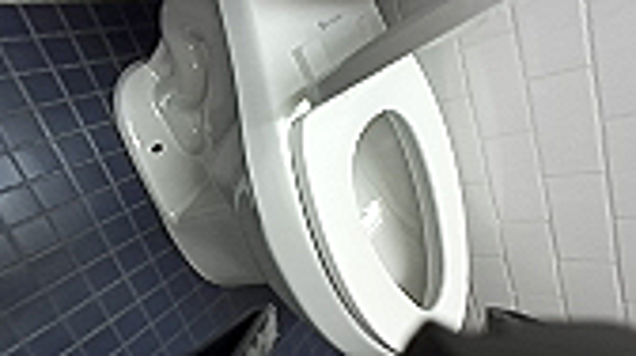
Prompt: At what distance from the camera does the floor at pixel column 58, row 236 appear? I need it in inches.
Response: 20.1in

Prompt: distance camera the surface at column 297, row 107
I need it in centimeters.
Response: 33.8cm

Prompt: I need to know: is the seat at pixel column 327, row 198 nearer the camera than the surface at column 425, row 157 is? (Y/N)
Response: Y

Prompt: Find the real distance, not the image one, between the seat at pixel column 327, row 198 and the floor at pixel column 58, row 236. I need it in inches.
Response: 17.4in

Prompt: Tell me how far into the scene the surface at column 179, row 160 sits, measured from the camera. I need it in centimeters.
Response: 63.8cm

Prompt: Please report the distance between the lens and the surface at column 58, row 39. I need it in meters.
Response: 0.535m

